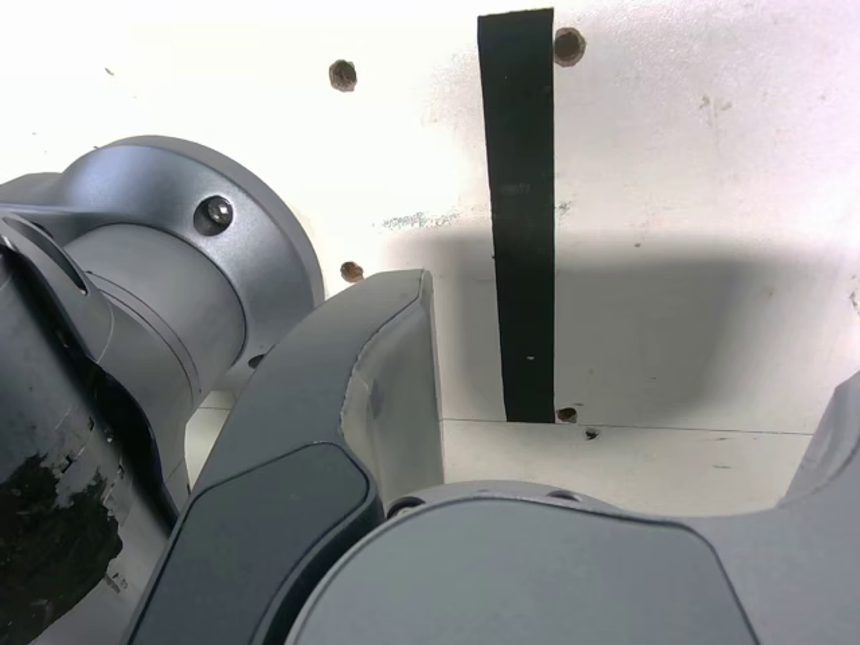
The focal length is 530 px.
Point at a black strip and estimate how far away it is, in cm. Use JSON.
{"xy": [515, 40], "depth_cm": 14.1}
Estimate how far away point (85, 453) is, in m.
0.118
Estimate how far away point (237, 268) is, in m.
0.177
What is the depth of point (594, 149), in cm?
15.4
